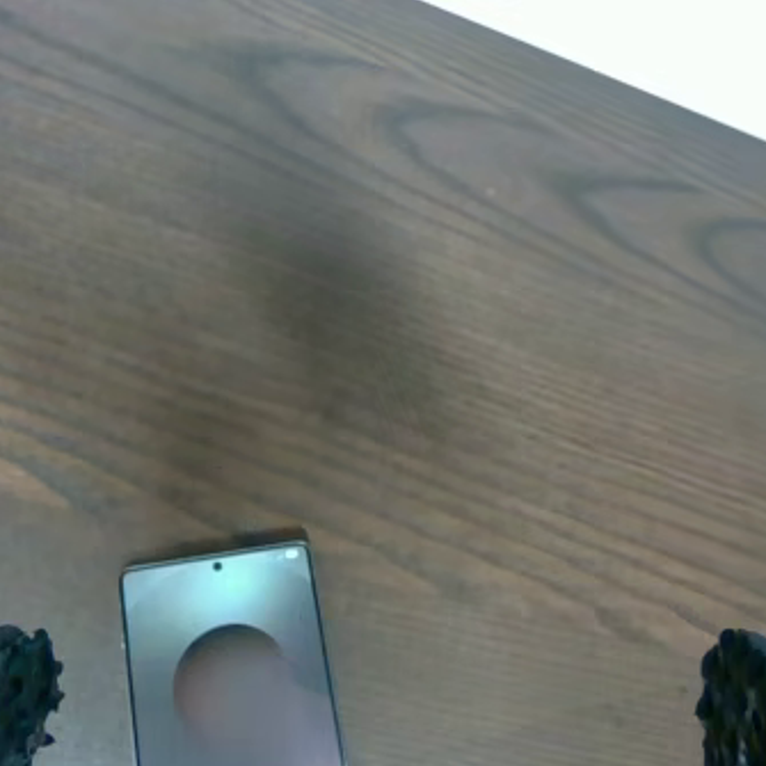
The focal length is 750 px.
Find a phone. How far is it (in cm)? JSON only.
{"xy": [234, 721], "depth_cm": 28.2}
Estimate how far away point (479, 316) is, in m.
0.39
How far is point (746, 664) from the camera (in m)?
0.09
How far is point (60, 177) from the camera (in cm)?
34.6
